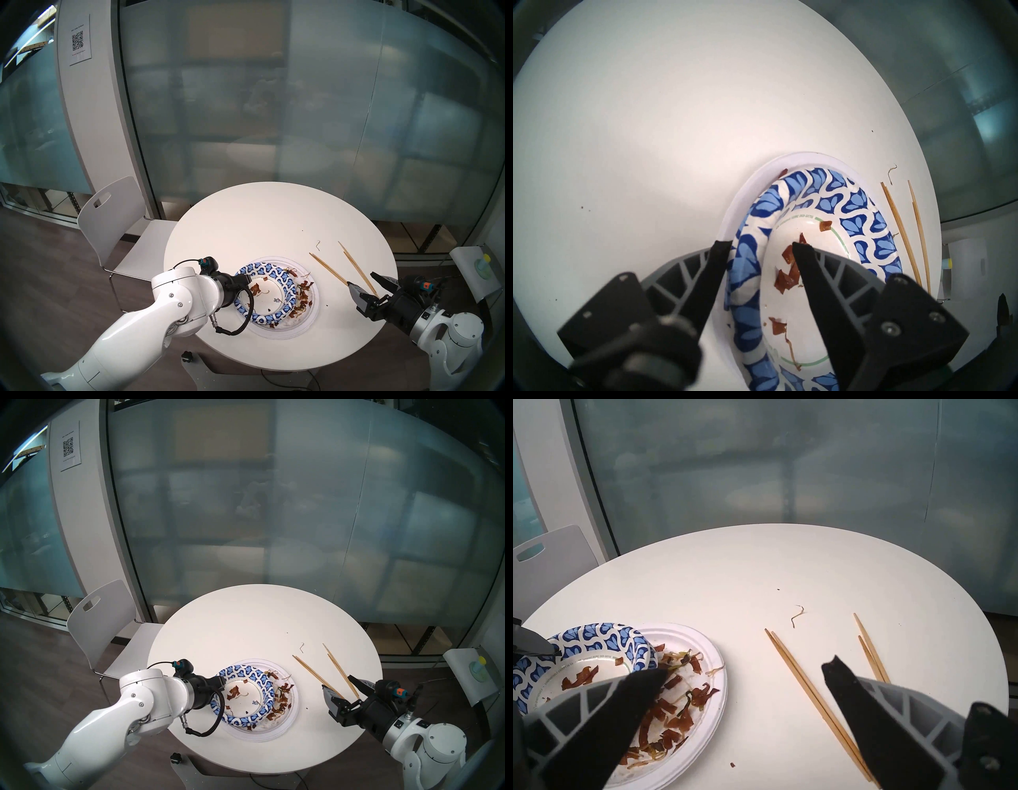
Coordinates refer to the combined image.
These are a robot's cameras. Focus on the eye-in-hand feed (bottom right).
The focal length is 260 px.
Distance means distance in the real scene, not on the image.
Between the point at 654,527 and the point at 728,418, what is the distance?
58.0 cm

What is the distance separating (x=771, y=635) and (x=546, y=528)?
1.637m

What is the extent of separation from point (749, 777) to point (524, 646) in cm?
29.4

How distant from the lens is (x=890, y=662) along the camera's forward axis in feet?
1.077

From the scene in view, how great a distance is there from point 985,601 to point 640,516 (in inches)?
55.81

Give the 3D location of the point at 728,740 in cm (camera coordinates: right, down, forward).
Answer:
(-3.8, 15.3, 25.1)

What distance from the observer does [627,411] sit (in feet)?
2.801

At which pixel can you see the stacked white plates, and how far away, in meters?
(701, 745), 0.224 meters

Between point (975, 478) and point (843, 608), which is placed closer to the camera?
point (843, 608)

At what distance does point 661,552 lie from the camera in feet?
2.327

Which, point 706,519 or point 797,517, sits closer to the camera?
point 797,517

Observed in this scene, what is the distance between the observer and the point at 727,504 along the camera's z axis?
95.9 centimetres

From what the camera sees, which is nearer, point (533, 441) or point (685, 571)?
point (685, 571)

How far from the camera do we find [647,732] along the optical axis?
25.3cm

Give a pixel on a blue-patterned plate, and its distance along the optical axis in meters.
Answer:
[586, 637], 0.319 meters

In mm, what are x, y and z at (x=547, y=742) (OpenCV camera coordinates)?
(-59, 40, 54)

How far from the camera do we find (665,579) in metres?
0.568

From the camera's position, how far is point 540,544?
865 mm

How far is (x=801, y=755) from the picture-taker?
0.235 m
